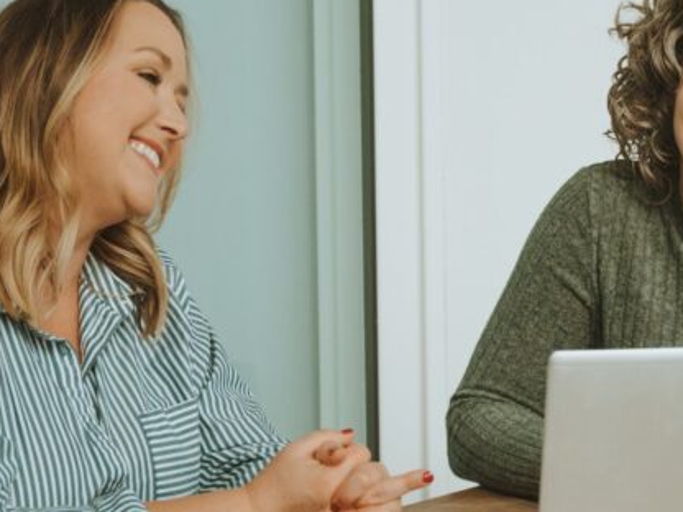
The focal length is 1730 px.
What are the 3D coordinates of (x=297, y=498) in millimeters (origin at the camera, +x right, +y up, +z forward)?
(-38, -213, 1531)

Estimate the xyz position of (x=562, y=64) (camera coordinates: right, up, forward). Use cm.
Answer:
(46, 40, 359)

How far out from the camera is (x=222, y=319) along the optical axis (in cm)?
313

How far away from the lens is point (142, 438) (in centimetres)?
174

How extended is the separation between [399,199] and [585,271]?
1.23 meters

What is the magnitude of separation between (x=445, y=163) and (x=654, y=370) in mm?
2143

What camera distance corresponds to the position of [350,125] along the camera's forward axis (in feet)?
10.9

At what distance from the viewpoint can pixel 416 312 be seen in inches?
133

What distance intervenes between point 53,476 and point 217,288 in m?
1.52

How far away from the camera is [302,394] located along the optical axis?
10.8 ft

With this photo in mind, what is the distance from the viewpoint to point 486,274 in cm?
349

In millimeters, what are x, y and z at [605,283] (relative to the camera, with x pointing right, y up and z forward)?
(324, -33, 2114)

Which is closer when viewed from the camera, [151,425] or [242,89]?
[151,425]

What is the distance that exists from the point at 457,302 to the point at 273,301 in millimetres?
420

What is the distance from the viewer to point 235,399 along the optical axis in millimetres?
1932

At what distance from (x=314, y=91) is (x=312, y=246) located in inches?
11.6

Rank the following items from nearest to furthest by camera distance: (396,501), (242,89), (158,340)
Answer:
(396,501) < (158,340) < (242,89)

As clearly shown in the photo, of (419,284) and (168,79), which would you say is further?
(419,284)

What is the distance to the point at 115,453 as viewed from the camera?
169 cm

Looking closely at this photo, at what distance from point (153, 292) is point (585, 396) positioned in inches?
27.1

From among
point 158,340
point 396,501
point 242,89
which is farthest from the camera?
point 242,89

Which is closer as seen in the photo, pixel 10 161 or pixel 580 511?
pixel 580 511

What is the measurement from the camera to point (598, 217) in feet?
6.99
